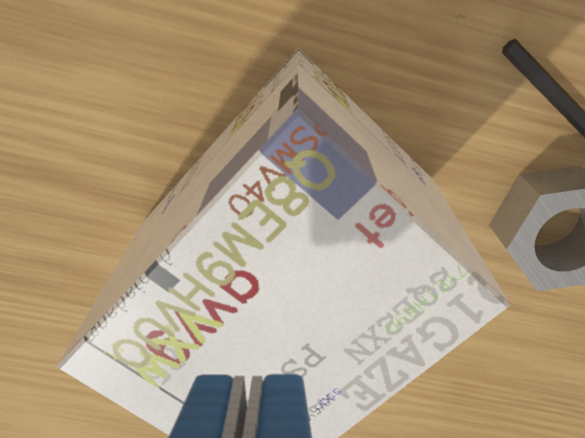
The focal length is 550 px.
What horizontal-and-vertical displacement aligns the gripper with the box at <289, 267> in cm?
right by 0.4 cm, up by 0.8 cm
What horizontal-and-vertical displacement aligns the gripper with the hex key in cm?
right by 7.8 cm, up by 2.3 cm
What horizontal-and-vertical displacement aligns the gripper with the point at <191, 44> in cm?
left by 2.5 cm, up by 3.8 cm
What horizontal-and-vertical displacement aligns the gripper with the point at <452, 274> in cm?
right by 3.4 cm, up by 0.6 cm
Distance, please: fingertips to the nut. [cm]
13.2 cm
